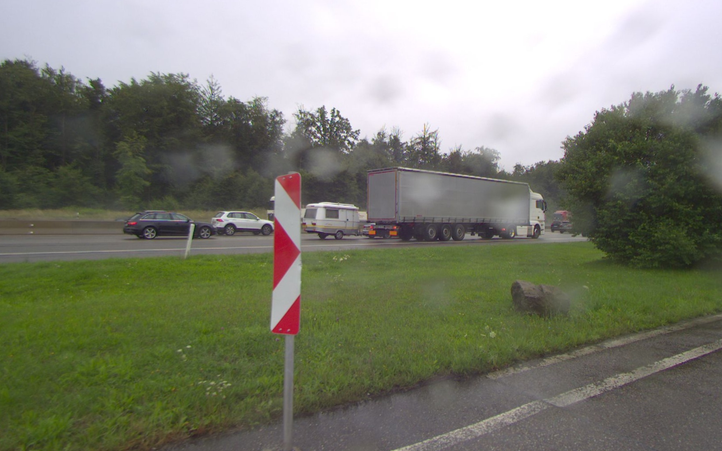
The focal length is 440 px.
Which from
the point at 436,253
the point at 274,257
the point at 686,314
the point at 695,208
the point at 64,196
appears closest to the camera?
the point at 274,257

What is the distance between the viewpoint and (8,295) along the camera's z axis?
26.6 feet

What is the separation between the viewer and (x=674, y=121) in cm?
1123

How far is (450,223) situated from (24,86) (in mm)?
76243

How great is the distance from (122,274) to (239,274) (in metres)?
2.42

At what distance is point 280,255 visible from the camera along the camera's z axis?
2863 millimetres

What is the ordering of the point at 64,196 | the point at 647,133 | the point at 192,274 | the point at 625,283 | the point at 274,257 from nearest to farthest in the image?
the point at 274,257
the point at 625,283
the point at 192,274
the point at 647,133
the point at 64,196

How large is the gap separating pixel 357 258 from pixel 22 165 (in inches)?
3044

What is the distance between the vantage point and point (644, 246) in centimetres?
1210

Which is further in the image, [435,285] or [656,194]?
[656,194]

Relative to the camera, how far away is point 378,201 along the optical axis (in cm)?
2360

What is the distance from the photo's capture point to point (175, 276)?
10.1 meters

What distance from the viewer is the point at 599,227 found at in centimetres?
1365

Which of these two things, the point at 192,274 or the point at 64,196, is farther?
the point at 64,196

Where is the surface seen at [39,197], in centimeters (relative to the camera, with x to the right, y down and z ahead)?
(-4675, -402, 6632)

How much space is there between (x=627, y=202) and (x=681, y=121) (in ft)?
8.72

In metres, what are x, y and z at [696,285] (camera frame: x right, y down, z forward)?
(6.27, 1.09, 7.85)

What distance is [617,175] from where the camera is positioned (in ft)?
40.2

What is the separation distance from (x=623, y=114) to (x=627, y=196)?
7.71 feet

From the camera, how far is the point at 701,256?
11450mm

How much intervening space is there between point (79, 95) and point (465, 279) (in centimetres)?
9279

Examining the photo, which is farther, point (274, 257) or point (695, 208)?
point (695, 208)

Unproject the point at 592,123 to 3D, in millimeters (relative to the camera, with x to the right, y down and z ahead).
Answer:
(7250, -3068, 13193)
